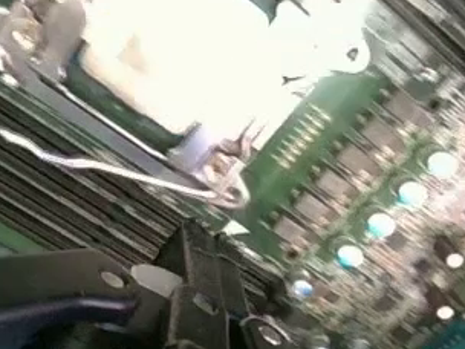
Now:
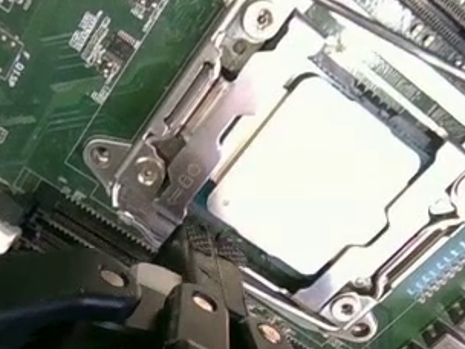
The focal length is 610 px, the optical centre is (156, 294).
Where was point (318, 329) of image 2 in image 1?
[196, 196]
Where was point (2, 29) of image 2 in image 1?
out of view
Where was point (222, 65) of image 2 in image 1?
out of view
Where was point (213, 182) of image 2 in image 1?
[85, 41]
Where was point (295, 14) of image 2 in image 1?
out of view
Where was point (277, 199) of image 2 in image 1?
[143, 58]
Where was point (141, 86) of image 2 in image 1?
out of view
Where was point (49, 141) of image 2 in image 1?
out of view
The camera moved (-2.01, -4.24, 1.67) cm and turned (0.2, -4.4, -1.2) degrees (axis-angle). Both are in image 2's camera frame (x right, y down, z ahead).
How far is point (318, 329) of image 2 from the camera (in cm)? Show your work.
Same point in image 1: (196, 196)
Lens distortion: small
Corrected for the turn = (196, 196) rotated by (-0.2, 4.4, 1.2) degrees = (245, 199)
Parallax in y = 199 - 329 = -130 px
Pixels from centre = 199 - 294 = -95 px
Depth = (focal length * move down - pixels from centre * move ahead) / parallax = (610 * (-4.24) - (-95) * 1.67) / (-130) = (-2586.4 - (-158.65)) / (-130) = -2427.75 / (-130) = 18.7 cm
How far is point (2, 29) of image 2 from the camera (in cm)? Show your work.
Same point in image 1: out of view, so can't triangulate
Depth: about 14.7 cm
